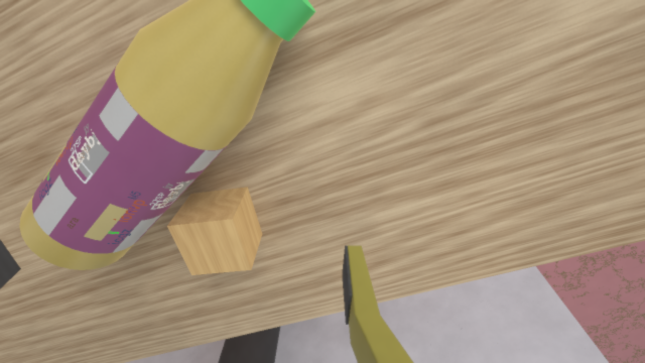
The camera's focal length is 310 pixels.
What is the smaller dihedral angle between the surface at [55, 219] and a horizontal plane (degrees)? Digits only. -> 15
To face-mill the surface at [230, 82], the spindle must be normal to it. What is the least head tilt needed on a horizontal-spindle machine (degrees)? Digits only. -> 54
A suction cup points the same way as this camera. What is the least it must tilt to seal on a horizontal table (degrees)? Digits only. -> 30
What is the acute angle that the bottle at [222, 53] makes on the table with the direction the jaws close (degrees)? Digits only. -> 46
